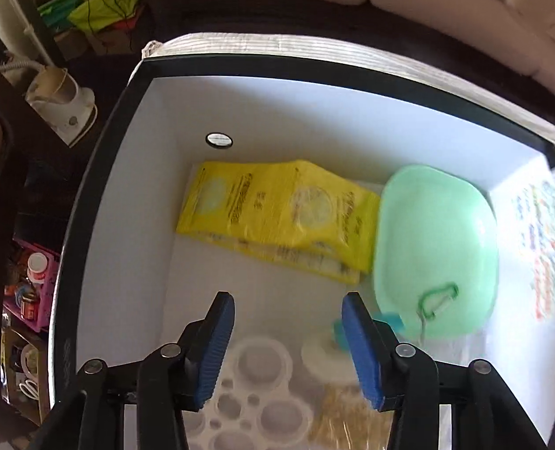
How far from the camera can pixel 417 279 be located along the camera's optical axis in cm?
21.1

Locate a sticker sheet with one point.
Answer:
(549, 245)

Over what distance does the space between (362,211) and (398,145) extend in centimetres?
6.6

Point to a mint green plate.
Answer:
[439, 254]

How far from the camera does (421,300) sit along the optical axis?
20.6 cm

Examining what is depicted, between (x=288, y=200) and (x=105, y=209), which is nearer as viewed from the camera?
(x=105, y=209)

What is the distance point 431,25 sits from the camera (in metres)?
0.552

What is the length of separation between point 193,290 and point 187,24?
0.921 meters

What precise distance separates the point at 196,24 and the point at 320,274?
0.922 m

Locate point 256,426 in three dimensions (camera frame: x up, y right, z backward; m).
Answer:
(-0.169, -0.019, -0.182)

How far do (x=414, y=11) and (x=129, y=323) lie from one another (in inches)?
36.27

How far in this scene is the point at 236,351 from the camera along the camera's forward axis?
192 millimetres

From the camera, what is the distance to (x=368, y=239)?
21.3 centimetres

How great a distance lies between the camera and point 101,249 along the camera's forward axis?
0.429 ft

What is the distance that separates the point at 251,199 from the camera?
0.217m

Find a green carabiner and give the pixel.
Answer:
[439,295]

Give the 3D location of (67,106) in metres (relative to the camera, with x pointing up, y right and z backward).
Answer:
(0.427, -0.757, -0.686)

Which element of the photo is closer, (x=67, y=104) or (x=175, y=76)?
(x=175, y=76)

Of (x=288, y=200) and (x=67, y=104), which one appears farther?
(x=67, y=104)

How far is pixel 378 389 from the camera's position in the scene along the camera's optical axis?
0.195 ft

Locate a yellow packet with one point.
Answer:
(280, 214)

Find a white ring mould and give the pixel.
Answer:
(254, 403)
